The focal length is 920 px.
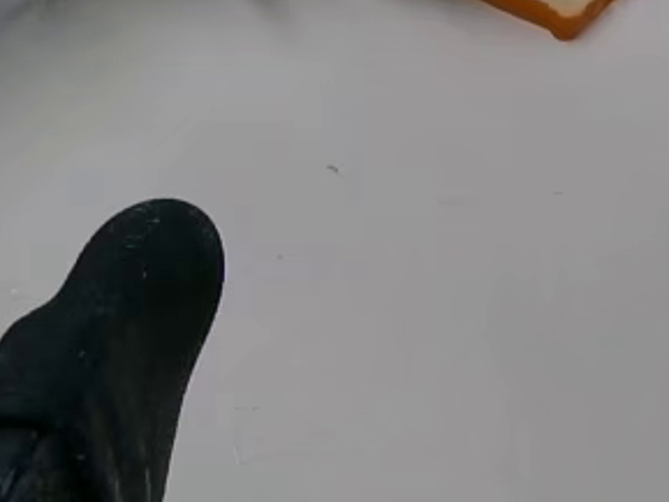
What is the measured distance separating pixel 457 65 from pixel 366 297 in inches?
5.12

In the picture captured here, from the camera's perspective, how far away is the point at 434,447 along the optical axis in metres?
0.245

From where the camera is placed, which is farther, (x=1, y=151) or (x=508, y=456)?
(x=1, y=151)

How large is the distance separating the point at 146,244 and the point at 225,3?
32.7 cm

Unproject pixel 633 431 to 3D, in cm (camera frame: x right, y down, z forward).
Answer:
(8.2, 4.9, 24.4)

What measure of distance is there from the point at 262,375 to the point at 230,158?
3.81 inches

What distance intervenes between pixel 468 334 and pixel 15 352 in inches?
8.07

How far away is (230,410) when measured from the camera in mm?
256

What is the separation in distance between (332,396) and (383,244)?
60 millimetres

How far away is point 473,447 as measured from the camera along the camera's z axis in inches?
9.60

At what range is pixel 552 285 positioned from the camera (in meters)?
0.281

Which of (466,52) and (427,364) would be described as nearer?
(427,364)

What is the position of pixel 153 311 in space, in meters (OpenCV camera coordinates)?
(-0.017, 0.006, 0.088)

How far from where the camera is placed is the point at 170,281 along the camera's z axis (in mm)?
93

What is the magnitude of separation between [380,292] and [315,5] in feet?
0.555

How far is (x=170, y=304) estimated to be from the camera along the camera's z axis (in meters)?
0.093

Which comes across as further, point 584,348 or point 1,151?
point 1,151

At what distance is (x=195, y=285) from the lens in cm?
9.8

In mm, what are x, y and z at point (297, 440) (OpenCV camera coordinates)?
(-9, 50, 248)

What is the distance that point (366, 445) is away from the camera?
24.6 cm

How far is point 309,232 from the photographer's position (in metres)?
0.302
